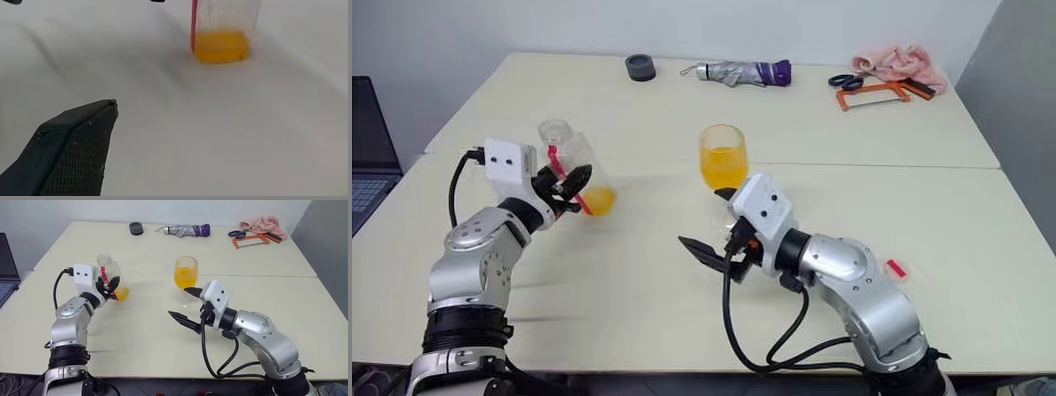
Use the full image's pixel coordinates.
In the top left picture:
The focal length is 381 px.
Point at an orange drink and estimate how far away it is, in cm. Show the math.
Location: (221, 47)
Edge pixels: (195, 48), (248, 44)
Apparent size = sqrt((248 - 195)**2 + (48 - 44)**2) = 53 px
Real size ~ 5.4 cm
Distance = focal length * real size / apparent size = 381 * 5.4 / 53 = 38.8 cm
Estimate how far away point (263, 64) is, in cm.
37.2
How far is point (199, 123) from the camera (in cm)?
29.9
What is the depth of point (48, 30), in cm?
38.6
